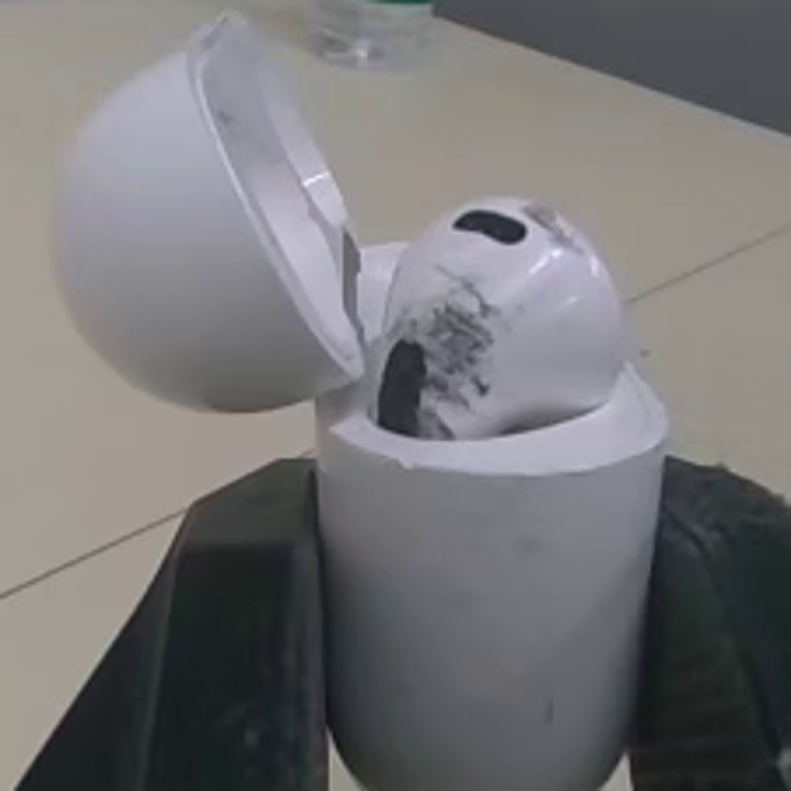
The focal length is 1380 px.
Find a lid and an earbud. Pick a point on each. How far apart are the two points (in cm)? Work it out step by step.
Lid: at (204, 257), depth ≈ 7.2 cm
Earbud: at (502, 327), depth ≈ 7.4 cm
Offset in the image plane ≈ 1.6 cm
Depth offset = 7.4 - 7.2 = 0.2 cm
Distance = √(offset in the image plane² + depth offset²) = √(1.6² + 0.2²) = 1.6 cm
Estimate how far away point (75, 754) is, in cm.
6.6
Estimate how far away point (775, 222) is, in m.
0.635
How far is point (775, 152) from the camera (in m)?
0.752
